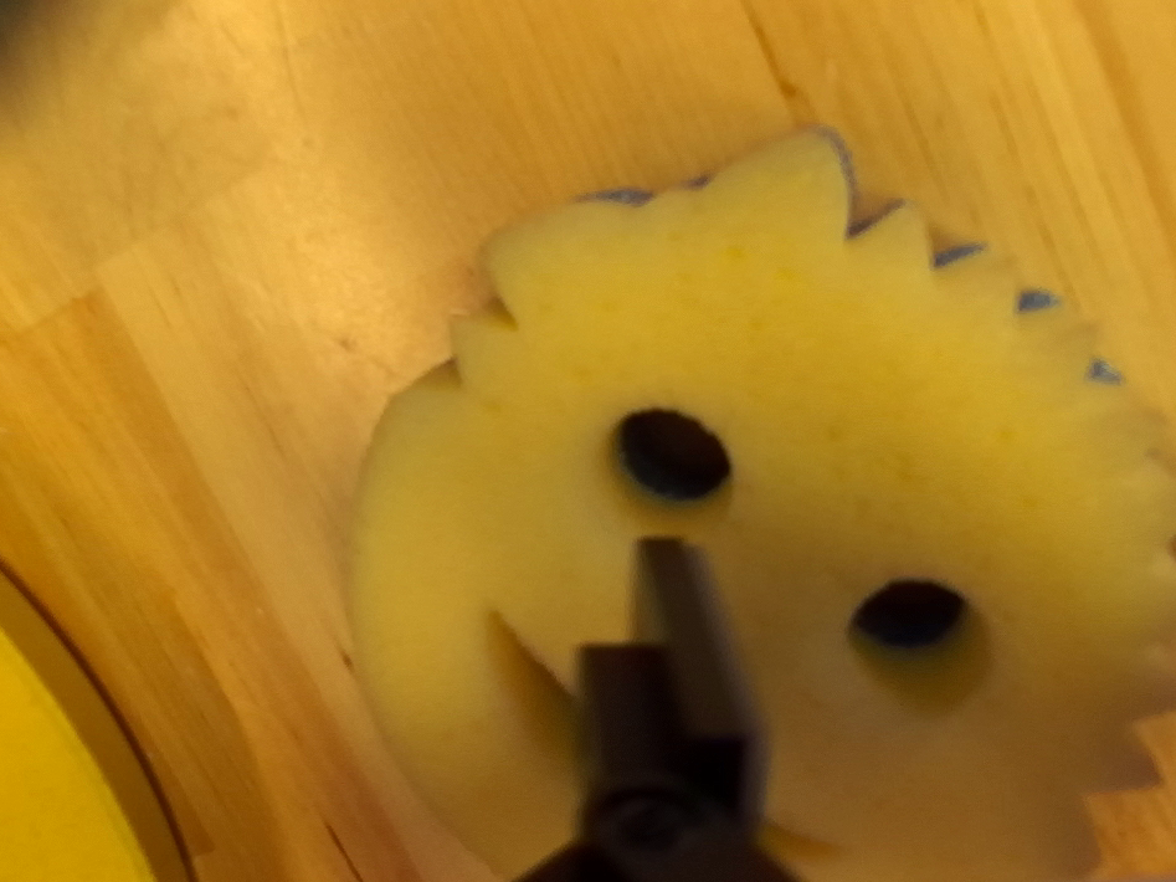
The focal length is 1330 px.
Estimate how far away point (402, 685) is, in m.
0.18
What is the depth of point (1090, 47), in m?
0.16
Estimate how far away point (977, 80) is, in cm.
16.4
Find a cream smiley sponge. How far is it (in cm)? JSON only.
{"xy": [753, 385], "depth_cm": 15.2}
